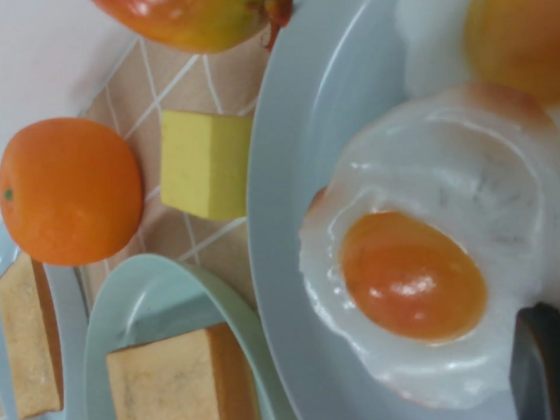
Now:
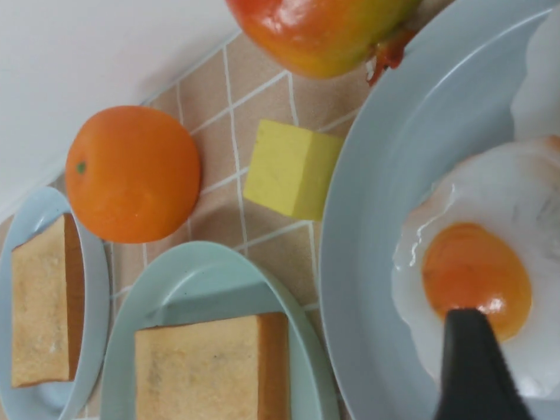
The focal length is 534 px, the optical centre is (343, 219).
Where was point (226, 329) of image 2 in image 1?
[180, 346]
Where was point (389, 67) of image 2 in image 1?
[281, 27]
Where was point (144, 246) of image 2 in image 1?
[105, 262]
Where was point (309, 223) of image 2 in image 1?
[245, 219]
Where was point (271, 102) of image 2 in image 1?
[191, 89]
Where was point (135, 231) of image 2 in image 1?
[80, 253]
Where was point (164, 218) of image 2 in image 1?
[108, 234]
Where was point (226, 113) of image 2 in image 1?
[154, 109]
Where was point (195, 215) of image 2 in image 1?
[143, 224]
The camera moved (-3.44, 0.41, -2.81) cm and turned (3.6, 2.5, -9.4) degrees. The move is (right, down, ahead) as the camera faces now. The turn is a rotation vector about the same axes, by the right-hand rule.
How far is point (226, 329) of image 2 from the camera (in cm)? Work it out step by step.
Same point in image 1: (180, 346)
Lens distortion: small
Without the rotation = (180, 346) rotated by (-3.6, -2.5, 9.4) degrees = (129, 353)
Parallax in x = 129 - 226 = -97 px
Pixels from centre = 129 - 343 = -214 px
Depth = (focal length × move right - pixels from centre × move ahead) / parallax = (534 × (-3.44) - (-214) × (-2.81)) / (-97) = (-1836.96 - 601.34) / (-97) = -2438.3 / (-97) = 25.1 cm
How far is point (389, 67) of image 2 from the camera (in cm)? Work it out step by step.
Same point in image 1: (281, 27)
Lens distortion: small
Without the rotation = (281, 27) rotated by (-3.6, -2.5, 9.4) degrees = (288, 54)
Parallax in x = 288 - 389 = -101 px
Pixels from centre = 288 - 343 = -55 px
Depth = (focal length × move right - pixels from centre × move ahead) / parallax = (534 × (-3.44) - (-55) × (-2.81)) / (-101) = (-1836.96 - 154.55) / (-101) = -1991.51 / (-101) = 19.7 cm
